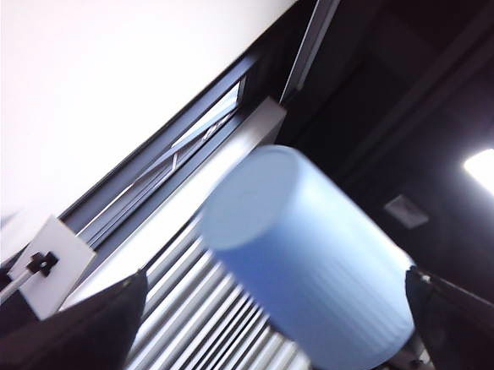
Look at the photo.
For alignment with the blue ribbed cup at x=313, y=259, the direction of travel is right.
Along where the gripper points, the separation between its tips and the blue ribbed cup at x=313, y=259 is 3.2 centimetres.
